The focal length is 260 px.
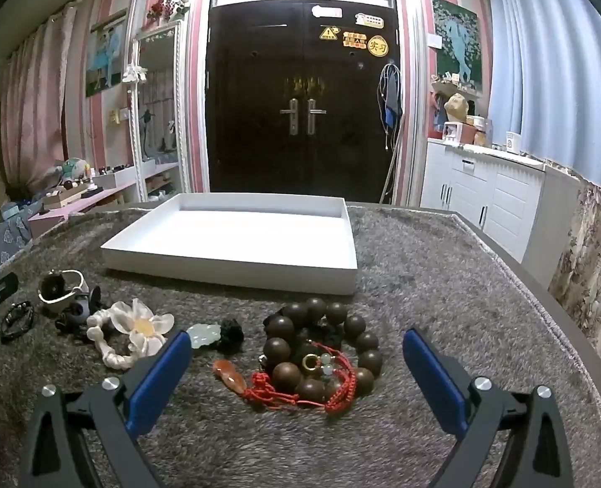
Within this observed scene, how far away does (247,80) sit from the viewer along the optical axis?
1.58 m

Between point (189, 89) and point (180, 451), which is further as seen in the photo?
point (189, 89)

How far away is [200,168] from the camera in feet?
5.67

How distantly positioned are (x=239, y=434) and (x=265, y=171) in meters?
1.89

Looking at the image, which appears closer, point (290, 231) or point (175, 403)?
point (175, 403)

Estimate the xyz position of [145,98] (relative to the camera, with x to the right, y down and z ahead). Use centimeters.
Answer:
(-110.1, -106.7, 138.4)

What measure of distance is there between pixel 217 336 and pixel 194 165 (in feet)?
5.63

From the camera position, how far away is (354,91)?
63.10 inches

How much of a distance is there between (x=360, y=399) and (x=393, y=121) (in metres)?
1.92

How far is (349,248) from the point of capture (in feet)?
1.04

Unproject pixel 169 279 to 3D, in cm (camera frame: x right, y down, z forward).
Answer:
(-15.7, 4.1, 27.8)

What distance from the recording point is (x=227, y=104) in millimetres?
1653

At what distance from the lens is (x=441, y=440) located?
11.3 centimetres

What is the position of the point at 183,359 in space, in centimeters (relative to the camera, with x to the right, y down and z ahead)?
(-4.9, 4.8, 9.1)

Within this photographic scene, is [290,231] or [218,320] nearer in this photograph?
[218,320]

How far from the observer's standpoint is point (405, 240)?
0.39 m

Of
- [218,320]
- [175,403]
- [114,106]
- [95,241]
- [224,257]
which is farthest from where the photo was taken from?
[114,106]

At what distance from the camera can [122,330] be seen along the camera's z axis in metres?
0.16

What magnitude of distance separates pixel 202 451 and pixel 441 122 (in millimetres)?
1802

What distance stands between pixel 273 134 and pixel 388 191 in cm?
97.8

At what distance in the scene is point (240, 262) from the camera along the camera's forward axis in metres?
0.25

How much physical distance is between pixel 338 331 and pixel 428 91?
5.673 ft

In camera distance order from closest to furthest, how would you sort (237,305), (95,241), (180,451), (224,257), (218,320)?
1. (180,451)
2. (218,320)
3. (237,305)
4. (224,257)
5. (95,241)
